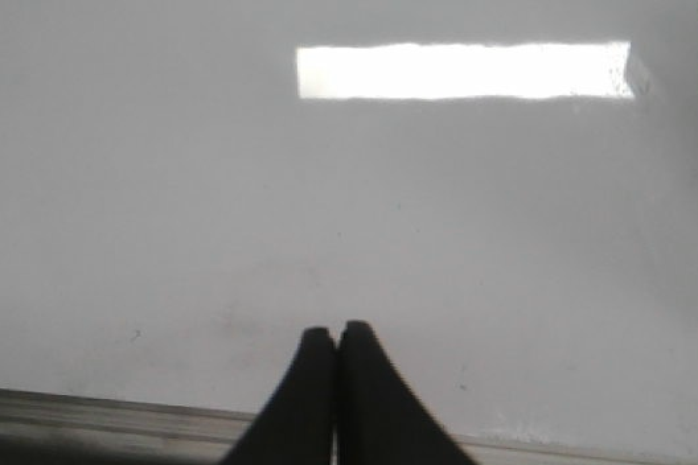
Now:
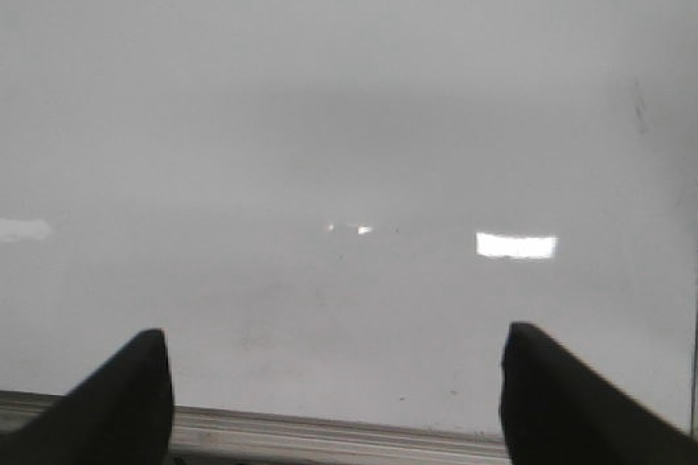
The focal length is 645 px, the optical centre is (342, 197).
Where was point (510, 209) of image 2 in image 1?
[517, 185]
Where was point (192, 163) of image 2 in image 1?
[190, 142]
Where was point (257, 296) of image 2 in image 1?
[244, 277]
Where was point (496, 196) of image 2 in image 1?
[501, 172]
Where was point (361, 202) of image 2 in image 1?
[361, 180]
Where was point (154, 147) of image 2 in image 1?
[154, 127]
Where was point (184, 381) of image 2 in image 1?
[153, 374]
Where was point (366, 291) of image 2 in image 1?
[364, 271]
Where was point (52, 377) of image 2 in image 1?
[5, 369]
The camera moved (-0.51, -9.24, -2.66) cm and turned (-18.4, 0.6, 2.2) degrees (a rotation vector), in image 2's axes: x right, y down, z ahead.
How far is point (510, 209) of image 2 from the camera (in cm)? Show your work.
In image 1: (517, 185)
Lens distortion: small
Corrected for the turn = (517, 185) rotated by (18.4, -0.6, -2.2) degrees = (516, -38)
Disparity in y = -38 - 209 = -247 px
Pixels from centre = -38 - 197 = -235 px
Depth = (focal length * move down - pixels from centre * move ahead) / disparity = (645 * (-9.24) - (-235) * (-2.66)) / (-247) = (-5959.8 - 625.1) / (-247) = -6584.9 / (-247) = 26.7 cm
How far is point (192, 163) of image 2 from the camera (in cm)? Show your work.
In image 1: (190, 142)
Lens distortion: small
Corrected for the turn = (190, 142) rotated by (18.4, -0.6, -2.2) degrees = (163, -74)
Disparity in y = -74 - 163 = -237 px
Pixels from centre = -74 - 197 = -271 px
Depth = (focal length * move down - pixels from centre * move ahead) / disparity = (645 * (-9.24) - (-271) * (-2.66)) / (-237) = (-5959.8 - 720.86) / (-237) = -6680.66 / (-237) = 28.2 cm
